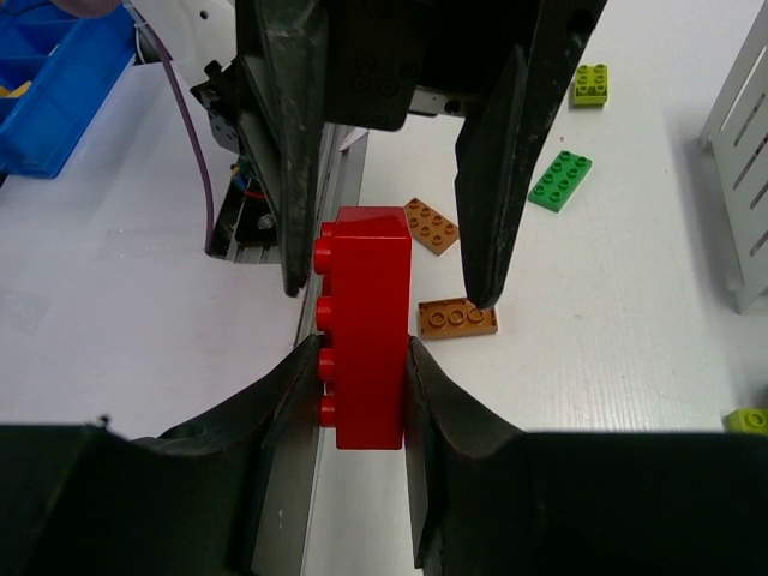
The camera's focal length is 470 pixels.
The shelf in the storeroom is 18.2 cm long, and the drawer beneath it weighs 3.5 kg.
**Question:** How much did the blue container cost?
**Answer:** Can't tell from the photo.

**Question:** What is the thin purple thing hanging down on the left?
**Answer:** Cable

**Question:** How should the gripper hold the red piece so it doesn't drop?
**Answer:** Firmly, by its opposite flat sides.

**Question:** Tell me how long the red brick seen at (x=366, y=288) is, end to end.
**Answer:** 0.068 m.

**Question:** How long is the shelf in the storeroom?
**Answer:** 18.2 cm

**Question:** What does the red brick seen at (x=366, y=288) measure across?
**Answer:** 0.023 m.

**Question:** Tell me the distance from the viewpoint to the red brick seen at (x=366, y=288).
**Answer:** 0.116 m.

